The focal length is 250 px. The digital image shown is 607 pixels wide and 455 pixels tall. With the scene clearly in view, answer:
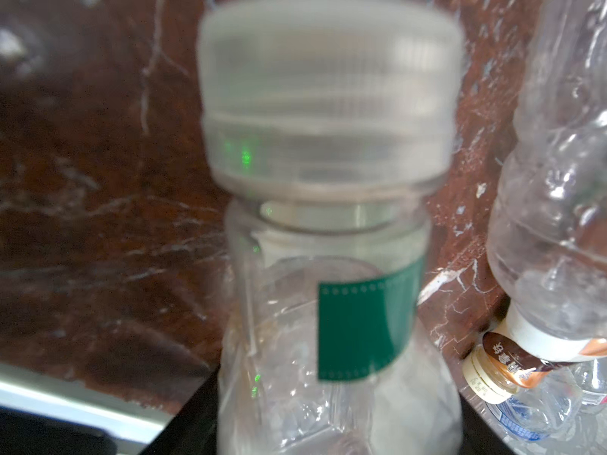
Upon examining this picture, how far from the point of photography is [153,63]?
5.1 centimetres

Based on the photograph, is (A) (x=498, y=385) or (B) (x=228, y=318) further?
(A) (x=498, y=385)

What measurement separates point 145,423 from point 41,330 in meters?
0.052

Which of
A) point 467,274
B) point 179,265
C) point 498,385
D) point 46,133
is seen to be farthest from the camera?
point 498,385

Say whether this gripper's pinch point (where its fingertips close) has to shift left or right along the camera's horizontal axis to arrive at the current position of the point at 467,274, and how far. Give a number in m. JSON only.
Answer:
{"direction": "right", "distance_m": 0.082}

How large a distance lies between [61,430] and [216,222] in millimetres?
74

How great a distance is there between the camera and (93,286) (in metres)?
0.068

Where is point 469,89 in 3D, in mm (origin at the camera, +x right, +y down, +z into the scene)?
(53, -41, 77)

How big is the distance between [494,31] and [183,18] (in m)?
0.083

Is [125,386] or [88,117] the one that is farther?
[125,386]

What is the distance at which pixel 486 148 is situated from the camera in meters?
0.091

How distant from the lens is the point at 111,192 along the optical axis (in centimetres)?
5.9

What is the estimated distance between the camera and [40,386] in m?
0.076

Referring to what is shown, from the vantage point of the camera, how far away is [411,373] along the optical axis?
67 millimetres

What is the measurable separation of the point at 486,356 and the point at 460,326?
0.032m

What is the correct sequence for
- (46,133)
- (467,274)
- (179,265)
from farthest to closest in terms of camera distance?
1. (467,274)
2. (179,265)
3. (46,133)

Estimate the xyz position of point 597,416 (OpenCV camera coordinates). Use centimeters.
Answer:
(68.8, 41.3, 53.4)

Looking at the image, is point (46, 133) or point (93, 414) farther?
point (93, 414)

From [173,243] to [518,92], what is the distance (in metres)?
0.121

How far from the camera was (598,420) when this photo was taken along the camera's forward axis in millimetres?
529

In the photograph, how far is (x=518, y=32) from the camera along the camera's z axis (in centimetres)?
7.3

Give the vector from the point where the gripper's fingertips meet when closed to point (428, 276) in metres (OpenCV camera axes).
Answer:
(0.053, -0.028, 0.025)

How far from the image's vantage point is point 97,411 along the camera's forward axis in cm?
8.7

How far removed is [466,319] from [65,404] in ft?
0.631

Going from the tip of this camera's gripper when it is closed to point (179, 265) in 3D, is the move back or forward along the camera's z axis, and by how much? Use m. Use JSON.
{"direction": "back", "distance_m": 0.021}

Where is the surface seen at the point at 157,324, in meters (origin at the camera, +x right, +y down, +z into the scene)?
(-0.043, 0.027, 0.079)

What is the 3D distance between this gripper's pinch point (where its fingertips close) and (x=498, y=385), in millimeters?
149
